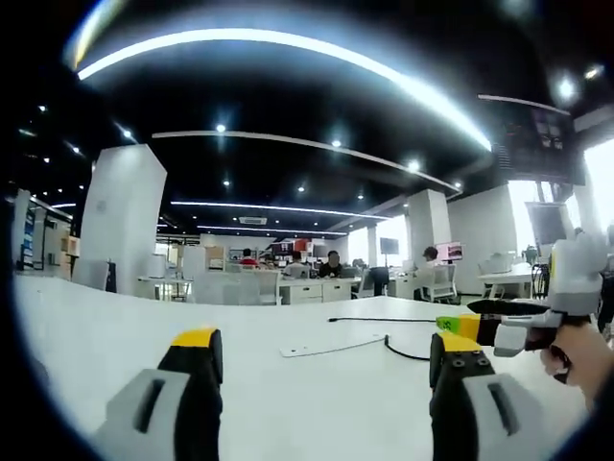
Question: the depth at the surface at (411, 333)?
Answer: 0.49 meters.

Question: How distant is the surface at (324, 181) from the surface at (325, 188)?
Answer: 0.40 meters.

Question: Less than 7 meters between the lens and the surface at (324, 181)?
Answer: Yes.

Question: Give the depth of the surface at (205, 144) relative to the camera.
Answer: 2.72 meters.

Question: i need the depth for the surface at (295, 81)
Answer: 1.80 meters.

Question: What's the depth to the surface at (399, 225)?
Answer: 6.61 meters.

Question: The surface at (210, 201) to the surface at (205, 144), how far?
Answer: 2.61 meters.

Question: Calculate the distance from the surface at (399, 225) to the surface at (295, 81).
Answer: 5.82 meters.

